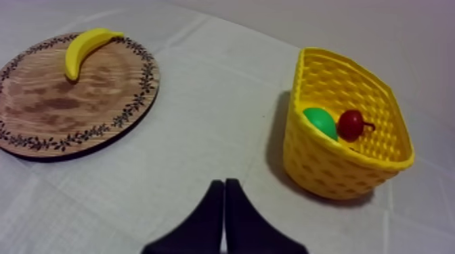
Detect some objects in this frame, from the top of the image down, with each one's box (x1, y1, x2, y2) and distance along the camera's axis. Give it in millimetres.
- yellow banana: [65, 28, 123, 80], 393 mm
- round wooden board: [0, 33, 160, 158], 303 mm
- yellow basket: [284, 48, 414, 199], 282 mm
- green ball: [303, 107, 338, 141], 351 mm
- red cherry: [337, 110, 375, 142], 401 mm

